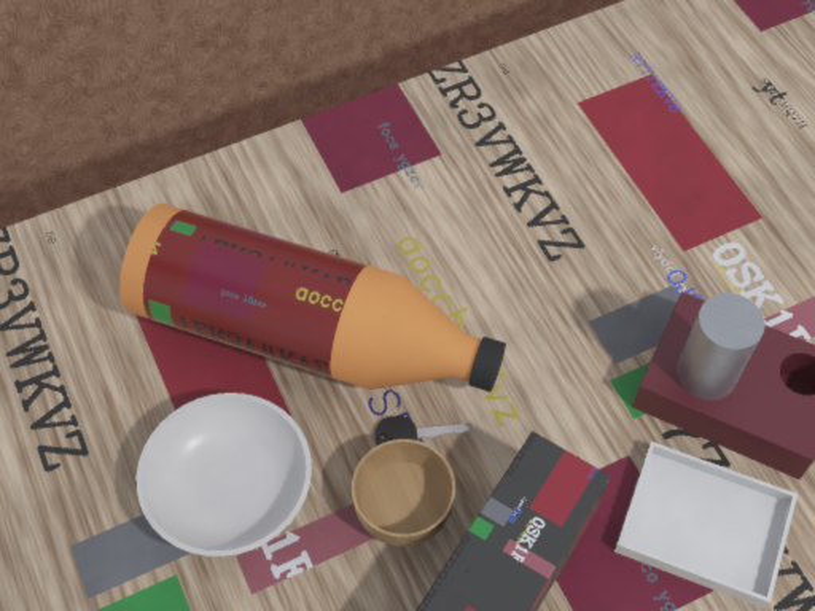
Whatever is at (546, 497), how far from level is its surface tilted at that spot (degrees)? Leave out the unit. 0
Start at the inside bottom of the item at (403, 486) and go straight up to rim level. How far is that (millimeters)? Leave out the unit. 24
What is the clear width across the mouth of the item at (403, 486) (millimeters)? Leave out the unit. 54
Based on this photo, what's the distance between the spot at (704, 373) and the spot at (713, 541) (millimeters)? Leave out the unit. 95
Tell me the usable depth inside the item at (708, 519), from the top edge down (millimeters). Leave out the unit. 10
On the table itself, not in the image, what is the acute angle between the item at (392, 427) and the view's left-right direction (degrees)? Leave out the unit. 6
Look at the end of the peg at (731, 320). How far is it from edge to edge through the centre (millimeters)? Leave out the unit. 35
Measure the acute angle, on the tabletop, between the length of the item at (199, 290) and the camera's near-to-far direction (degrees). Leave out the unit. 70
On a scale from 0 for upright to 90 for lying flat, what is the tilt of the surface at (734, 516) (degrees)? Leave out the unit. 90
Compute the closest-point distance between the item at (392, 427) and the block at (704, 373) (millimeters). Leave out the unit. 99
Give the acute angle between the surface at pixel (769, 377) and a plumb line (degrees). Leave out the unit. 90
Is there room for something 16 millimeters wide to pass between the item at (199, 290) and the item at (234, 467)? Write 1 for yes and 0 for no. 1
